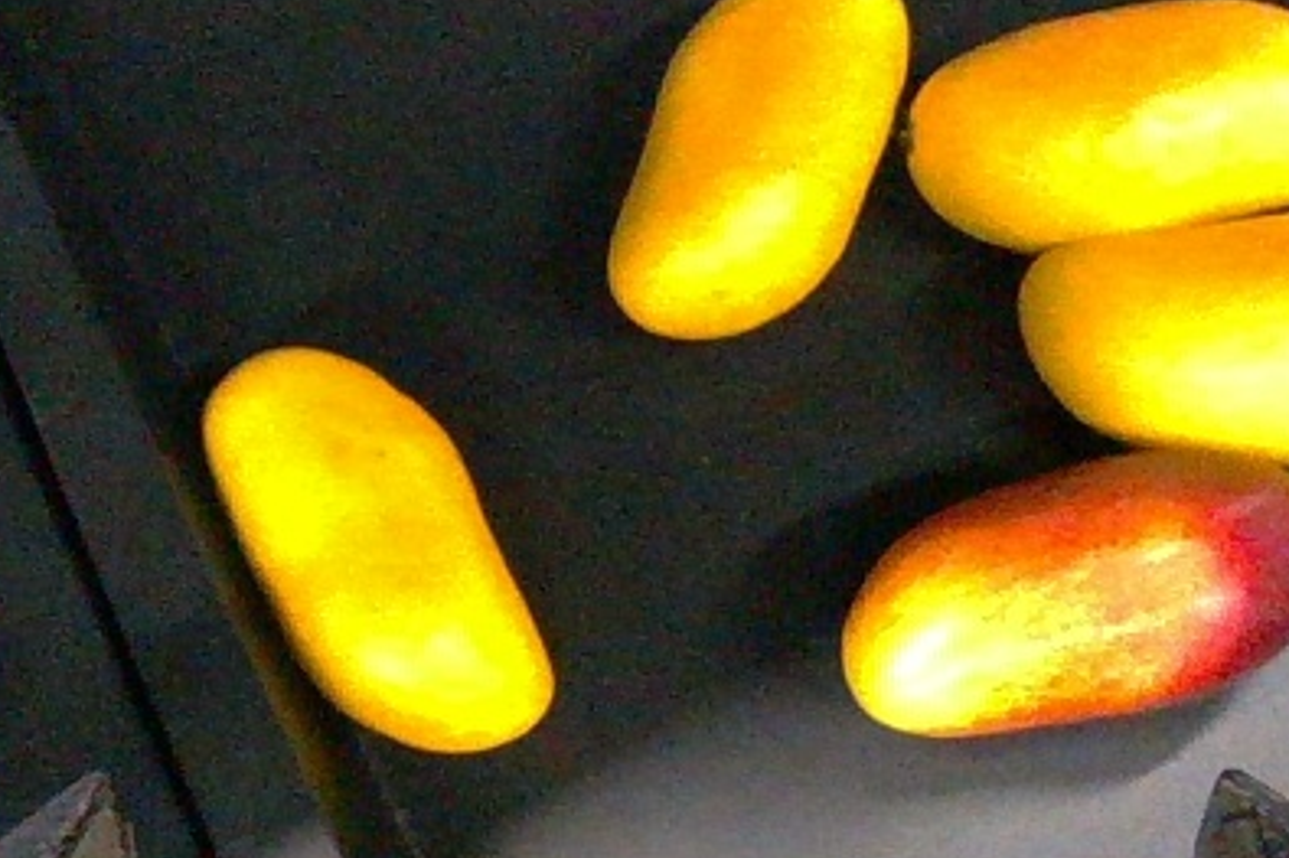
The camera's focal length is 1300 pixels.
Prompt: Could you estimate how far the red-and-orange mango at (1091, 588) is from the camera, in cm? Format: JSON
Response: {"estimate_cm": 29.1}

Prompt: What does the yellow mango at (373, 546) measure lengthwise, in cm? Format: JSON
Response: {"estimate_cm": 11.7}

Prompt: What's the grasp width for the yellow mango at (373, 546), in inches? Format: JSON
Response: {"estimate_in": 2.3}

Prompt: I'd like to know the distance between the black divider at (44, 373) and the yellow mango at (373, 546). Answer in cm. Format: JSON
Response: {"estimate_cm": 10.1}

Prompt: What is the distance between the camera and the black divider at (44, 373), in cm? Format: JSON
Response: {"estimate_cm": 34.3}

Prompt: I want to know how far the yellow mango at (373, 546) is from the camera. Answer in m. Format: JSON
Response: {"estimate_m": 0.327}

